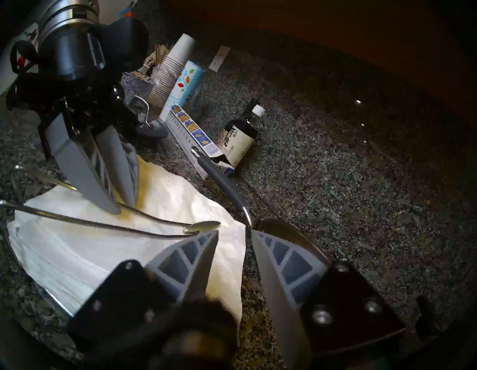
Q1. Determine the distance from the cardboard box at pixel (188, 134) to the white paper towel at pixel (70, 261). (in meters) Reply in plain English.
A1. Between the cardboard box at pixel (188, 134) and the white paper towel at pixel (70, 261), the distance is 0.419 m.

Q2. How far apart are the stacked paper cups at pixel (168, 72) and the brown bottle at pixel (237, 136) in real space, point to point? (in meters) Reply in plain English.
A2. As the crow flies, the stacked paper cups at pixel (168, 72) to the brown bottle at pixel (237, 136) is 0.442 m.

